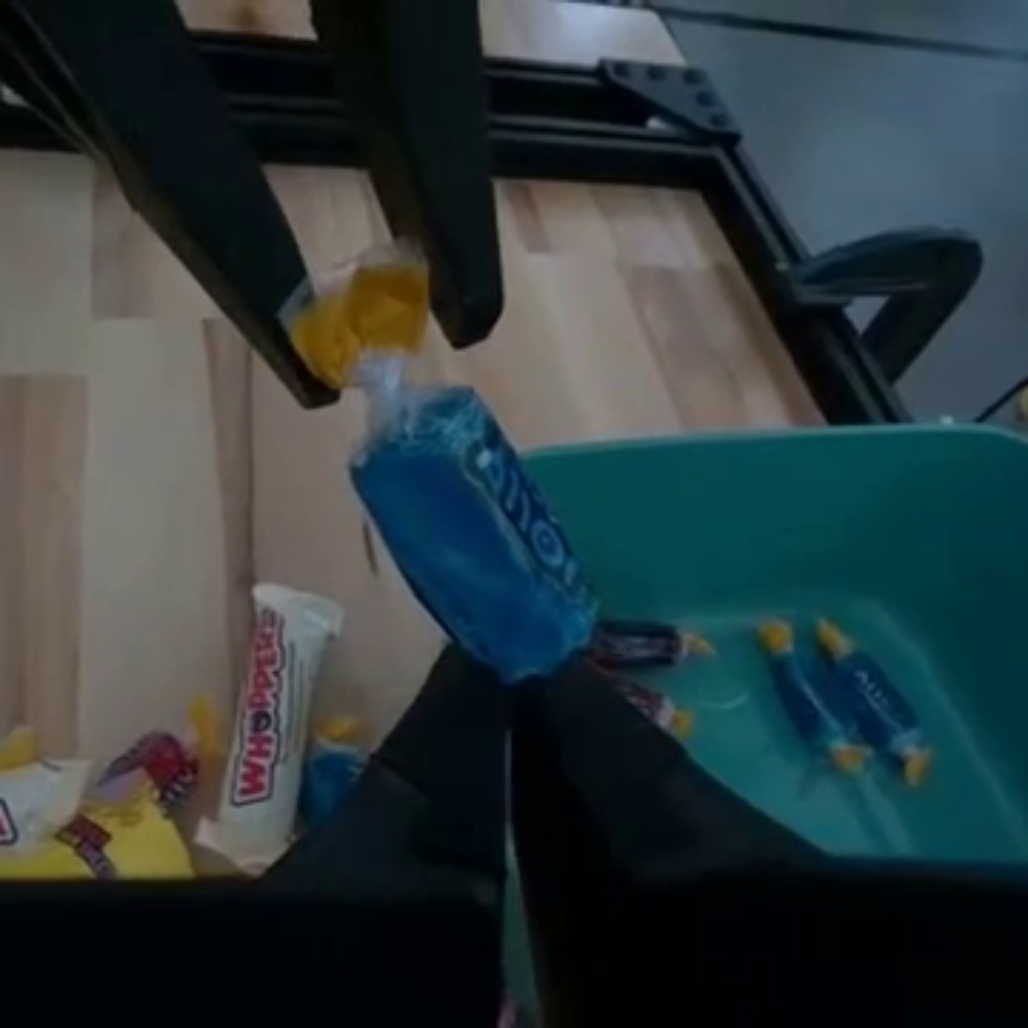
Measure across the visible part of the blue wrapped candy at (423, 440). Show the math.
Real size ≈ 4.5 cm
Edges: (337, 270), (541, 672)
Apparent size = √((541 − 337)² + (672 − 270)²) = 451 px
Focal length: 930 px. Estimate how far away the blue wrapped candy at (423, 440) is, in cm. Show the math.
Depth = focal length × real size / apparent size = 930 × 4.5 / 451 = 9.3 cm
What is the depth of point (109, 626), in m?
0.272
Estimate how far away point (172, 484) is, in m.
0.306
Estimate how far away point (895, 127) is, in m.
2.386
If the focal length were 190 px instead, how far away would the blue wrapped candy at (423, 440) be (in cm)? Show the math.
Depth = focal length × real size / apparent size = 190 × 4.5 / 451 = 1.9 cm
